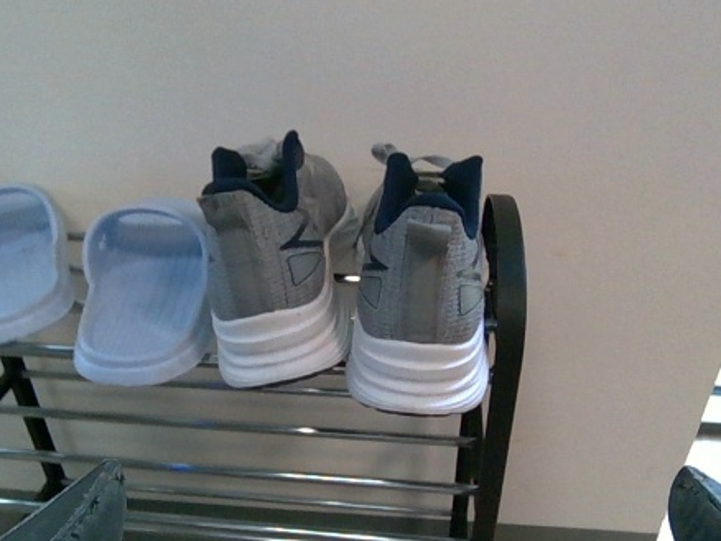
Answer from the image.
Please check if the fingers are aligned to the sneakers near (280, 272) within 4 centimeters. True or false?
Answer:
false
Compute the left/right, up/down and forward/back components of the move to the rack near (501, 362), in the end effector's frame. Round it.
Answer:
8 centimeters right, 13 centimeters down, 24 centimeters forward
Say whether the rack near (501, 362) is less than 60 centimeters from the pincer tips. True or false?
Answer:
true
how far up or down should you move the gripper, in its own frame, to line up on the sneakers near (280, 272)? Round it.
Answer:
9 centimeters down
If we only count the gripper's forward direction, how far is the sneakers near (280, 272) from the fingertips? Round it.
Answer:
28 centimeters
